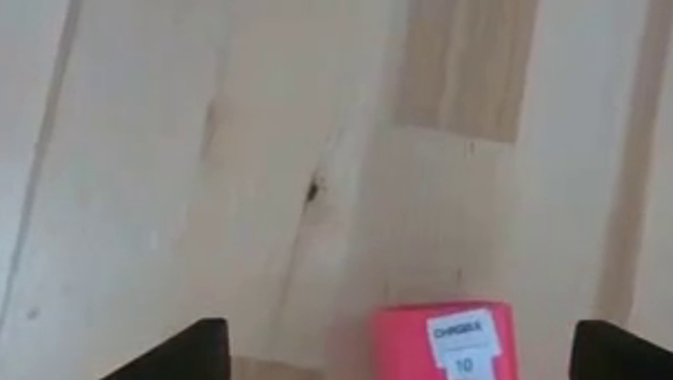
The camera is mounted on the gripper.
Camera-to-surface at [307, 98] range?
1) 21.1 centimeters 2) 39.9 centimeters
1)

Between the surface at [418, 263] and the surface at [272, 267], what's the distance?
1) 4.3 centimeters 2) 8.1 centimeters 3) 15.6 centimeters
1)

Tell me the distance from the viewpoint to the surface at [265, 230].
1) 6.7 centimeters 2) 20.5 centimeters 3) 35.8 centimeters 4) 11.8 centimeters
2)

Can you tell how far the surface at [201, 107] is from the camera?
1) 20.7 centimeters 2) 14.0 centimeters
1)

